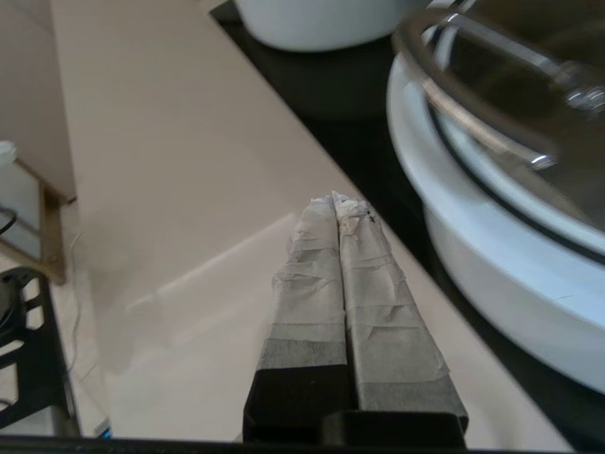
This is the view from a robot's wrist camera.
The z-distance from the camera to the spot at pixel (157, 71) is 61.1 cm.
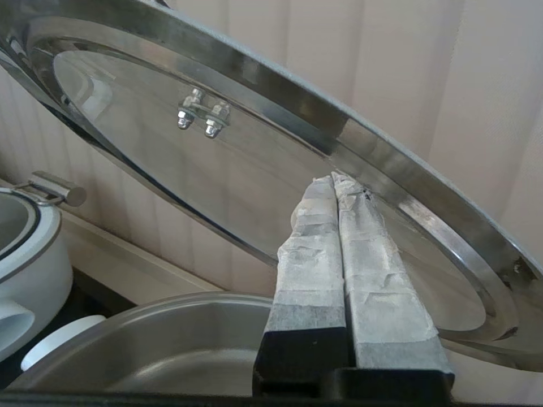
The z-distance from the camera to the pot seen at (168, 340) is 40.6 cm.
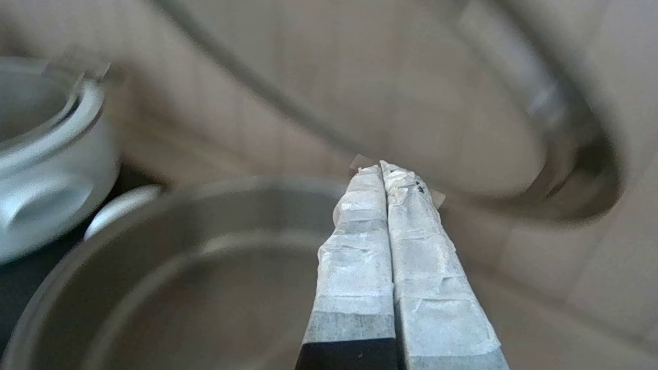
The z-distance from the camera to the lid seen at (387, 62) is 41.4 cm.
